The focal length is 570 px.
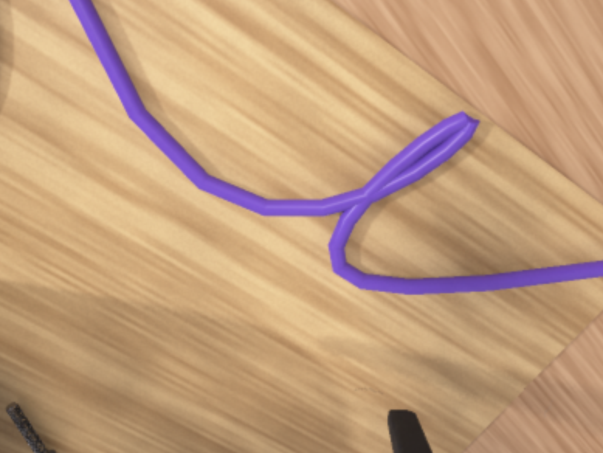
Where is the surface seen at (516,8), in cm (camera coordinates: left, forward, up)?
(-5.7, 15.0, 5.8)

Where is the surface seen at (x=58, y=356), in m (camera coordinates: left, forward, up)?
(0.080, 0.189, -0.042)

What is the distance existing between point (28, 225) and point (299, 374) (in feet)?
0.32

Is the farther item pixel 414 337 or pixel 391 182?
pixel 414 337

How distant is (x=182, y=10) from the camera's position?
14.9cm

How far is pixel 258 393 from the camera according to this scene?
0.20 metres

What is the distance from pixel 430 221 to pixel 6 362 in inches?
5.67

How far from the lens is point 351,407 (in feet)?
0.65

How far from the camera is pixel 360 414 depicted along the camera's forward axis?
0.651ft

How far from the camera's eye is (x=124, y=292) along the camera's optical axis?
0.18 metres

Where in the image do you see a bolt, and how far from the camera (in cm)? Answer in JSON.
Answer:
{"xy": [33, 439], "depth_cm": 19.5}

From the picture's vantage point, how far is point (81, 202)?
0.17 meters

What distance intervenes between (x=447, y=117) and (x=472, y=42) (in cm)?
2.1

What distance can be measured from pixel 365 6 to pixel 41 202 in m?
0.11

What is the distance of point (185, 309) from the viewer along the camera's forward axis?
18.2cm

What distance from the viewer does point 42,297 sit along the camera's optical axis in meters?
0.18
